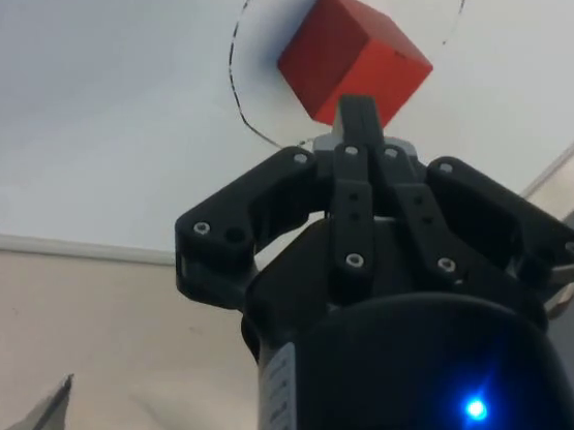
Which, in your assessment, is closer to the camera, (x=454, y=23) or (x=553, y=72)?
(x=454, y=23)

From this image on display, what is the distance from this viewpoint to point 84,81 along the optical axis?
0.313m

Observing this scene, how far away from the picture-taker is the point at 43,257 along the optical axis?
406mm

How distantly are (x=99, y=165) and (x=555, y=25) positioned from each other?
30.5 centimetres

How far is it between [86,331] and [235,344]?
0.155m

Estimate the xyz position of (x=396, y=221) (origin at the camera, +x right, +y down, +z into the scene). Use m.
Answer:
(0.027, 0.002, 0.157)

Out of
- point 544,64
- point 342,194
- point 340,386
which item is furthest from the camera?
point 544,64

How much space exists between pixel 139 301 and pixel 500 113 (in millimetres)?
307

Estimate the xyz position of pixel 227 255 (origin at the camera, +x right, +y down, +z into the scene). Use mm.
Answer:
(-15, 10, 155)

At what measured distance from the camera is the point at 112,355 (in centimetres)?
52.1

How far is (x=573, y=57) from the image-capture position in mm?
454

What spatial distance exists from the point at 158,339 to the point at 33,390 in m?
0.106

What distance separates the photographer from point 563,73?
465 millimetres

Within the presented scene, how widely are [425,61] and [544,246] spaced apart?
180mm

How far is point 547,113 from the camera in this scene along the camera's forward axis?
0.498 metres

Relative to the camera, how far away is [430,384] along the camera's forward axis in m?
0.108

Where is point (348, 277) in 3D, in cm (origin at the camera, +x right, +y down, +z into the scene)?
(1.3, 1.3, 13.5)

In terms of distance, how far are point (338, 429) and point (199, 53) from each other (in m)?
0.258

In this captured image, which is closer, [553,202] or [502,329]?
[502,329]

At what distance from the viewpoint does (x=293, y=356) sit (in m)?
0.120

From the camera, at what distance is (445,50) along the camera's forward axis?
39.5 centimetres

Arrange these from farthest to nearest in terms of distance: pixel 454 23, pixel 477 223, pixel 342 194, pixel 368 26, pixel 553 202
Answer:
pixel 553 202 → pixel 454 23 → pixel 368 26 → pixel 477 223 → pixel 342 194
